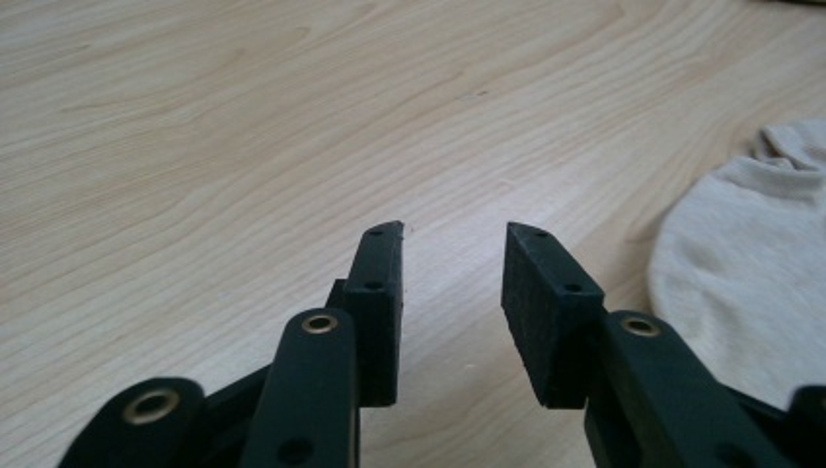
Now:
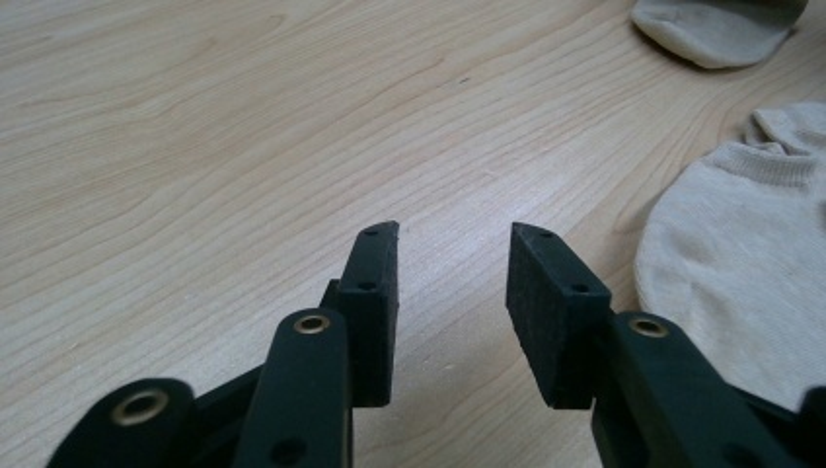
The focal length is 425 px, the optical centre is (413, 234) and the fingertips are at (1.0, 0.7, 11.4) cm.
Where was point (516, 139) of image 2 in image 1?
[533, 150]
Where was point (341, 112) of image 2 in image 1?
[365, 121]
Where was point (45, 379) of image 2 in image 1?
[89, 368]
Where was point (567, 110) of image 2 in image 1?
[582, 123]
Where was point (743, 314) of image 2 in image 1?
[752, 322]
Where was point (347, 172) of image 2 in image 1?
[371, 179]
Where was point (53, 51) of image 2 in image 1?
[91, 59]
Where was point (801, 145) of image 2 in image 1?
[809, 160]
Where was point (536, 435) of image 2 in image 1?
[553, 432]
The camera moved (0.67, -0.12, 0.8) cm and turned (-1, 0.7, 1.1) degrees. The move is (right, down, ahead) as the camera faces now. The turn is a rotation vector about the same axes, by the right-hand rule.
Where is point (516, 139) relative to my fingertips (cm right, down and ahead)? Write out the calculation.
In image 1: (533, 150)
Lens distortion: small
With the camera's turn undone = (533, 150) rotated by (1, -0.7, -1.1) degrees = (526, 140)
Shift in x = 526 - 516 = 10 px
Pixels from centre = 526 - 413 = 113 px
Depth = (focal length * move right - pixels from centre * move ahead) / shift = (425 * 0.67 - 113 * 0.8) / 10 = (284.75 - 90.4) / 10 = 194.35 / 10 = 19.4 cm
Right of the camera = (x - centre x) * depth / focal length = (516 - 413) * 19.4 / 425 = 4.7 cm
Down from the camera = (y - centre y) * depth / focal length = (139 - 234) * 19.4 / 425 = -4.3 cm
Offset = (right, down, depth) - fingertips = (4.7, -4.3, 19.4) - (1.0, 0.7, 11.4) = (3.7, -5.0, 8.0) cm
Between the fingers? no
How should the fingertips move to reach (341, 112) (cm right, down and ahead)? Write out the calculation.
In image 1: (365, 121)
Lens distortion: small
With the camera's turn undone = (365, 121) rotated by (1, -0.7, -1.1) degrees = (357, 114)
Shift in x = 357 - 341 = 16 px
Pixels from centre = 357 - 413 = -56 px
Depth = (focal length * move right - pixels from centre * move ahead) / shift = (425 * 0.67 - (-56) * 0.8) / 16 = (284.75 - (-44.8)) / 16 = 329.55 / 16 = 20.6 cm
Right of the camera = (x - centre x) * depth / focal length = (341 - 413) * 20.6 / 425 = -3.5 cm
Down from the camera = (y - centre y) * depth / focal length = (112 - 234) * 20.6 / 425 = -5.9 cm
Offset = (right, down, depth) - fingertips = (-3.5, -5.9, 20.6) - (1.0, 0.7, 11.4) = (-4.5, -6.6, 9.2) cm
Between the fingers? no
